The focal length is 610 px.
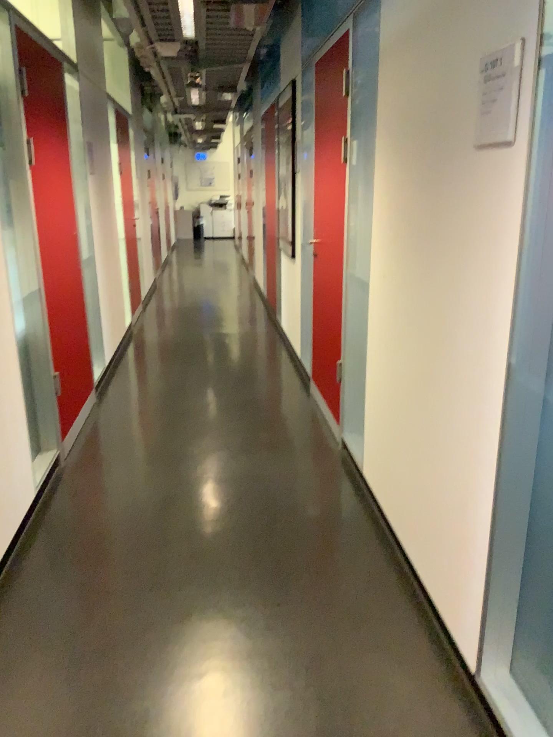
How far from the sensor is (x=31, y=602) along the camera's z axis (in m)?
2.14

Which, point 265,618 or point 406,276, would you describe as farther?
point 406,276

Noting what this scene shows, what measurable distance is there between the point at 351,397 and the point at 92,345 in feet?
6.01

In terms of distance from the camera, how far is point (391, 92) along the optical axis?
7.41 ft

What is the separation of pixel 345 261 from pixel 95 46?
2.79 meters

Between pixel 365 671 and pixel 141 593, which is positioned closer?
pixel 365 671

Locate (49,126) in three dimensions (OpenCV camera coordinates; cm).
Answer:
(-115, -119, 312)

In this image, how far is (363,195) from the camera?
293 centimetres

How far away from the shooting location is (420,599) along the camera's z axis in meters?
2.15

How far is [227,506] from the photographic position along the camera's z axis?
2.76 m

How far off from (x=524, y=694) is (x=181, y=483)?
69.3 inches

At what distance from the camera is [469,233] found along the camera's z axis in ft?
5.45

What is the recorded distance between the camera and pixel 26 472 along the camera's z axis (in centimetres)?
243

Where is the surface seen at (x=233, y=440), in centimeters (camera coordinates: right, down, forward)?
(-24, 45, 348)

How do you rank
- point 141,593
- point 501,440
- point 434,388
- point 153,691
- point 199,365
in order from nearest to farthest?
1. point 501,440
2. point 153,691
3. point 434,388
4. point 141,593
5. point 199,365

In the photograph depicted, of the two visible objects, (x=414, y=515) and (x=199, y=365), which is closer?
(x=414, y=515)

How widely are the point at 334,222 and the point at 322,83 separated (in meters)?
0.80

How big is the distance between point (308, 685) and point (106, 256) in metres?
3.65

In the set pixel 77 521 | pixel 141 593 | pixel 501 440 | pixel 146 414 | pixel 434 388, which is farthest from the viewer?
pixel 146 414

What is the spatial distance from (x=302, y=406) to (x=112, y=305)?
184cm

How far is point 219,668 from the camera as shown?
1838 millimetres

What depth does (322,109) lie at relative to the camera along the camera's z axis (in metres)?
3.66

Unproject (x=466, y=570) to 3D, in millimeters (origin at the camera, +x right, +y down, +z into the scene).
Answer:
(542, 594, 1741)
